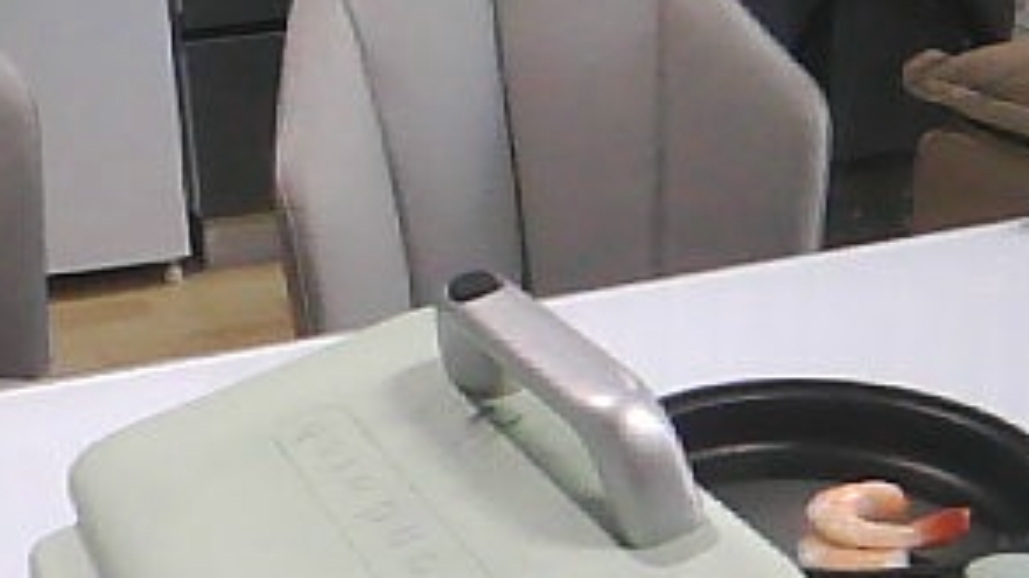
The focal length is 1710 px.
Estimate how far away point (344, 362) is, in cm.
60.6
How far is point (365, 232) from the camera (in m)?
1.413
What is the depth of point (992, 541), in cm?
58.5
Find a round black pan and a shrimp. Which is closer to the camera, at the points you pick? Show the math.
Round black pan: at (768, 439), depth: about 68.3 cm
Shrimp: at (855, 516), depth: about 59.2 cm
Depths: 59.2 < 68.3
Closer to the camera: shrimp
